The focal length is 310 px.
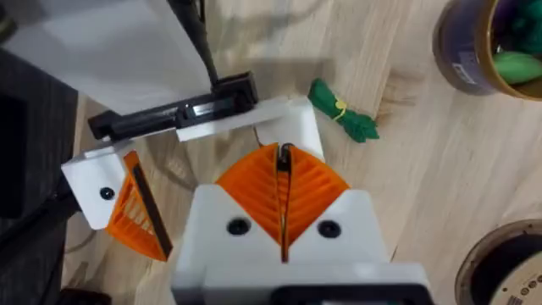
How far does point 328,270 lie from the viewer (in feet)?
0.354

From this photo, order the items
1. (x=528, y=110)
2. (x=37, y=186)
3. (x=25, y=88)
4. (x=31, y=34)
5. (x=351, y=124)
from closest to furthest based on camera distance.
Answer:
(x=31, y=34), (x=351, y=124), (x=528, y=110), (x=25, y=88), (x=37, y=186)

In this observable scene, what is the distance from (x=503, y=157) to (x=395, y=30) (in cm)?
23.4

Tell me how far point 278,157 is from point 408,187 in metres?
0.306

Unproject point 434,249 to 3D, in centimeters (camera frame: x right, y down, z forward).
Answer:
(23.5, 14.9, 45.4)

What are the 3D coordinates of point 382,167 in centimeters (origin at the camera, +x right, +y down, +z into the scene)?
(14.4, 2.6, 41.5)

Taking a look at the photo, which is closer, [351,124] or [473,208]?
[351,124]

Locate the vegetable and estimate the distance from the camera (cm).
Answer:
(343,111), 36.7 cm

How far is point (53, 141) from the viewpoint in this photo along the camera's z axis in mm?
1211

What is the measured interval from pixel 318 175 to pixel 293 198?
2.1cm

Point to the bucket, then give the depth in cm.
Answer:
(465, 51), 32.3 cm

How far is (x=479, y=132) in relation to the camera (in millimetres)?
414

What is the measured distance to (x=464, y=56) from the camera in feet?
1.072

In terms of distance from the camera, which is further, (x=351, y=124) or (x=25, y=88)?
(x=25, y=88)

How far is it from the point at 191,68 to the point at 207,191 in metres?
0.063

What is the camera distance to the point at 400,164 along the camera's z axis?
1.367ft

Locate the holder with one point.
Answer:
(292, 119)

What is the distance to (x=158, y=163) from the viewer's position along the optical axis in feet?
1.284

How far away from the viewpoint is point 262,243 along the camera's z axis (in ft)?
0.421

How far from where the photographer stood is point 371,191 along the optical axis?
423 millimetres
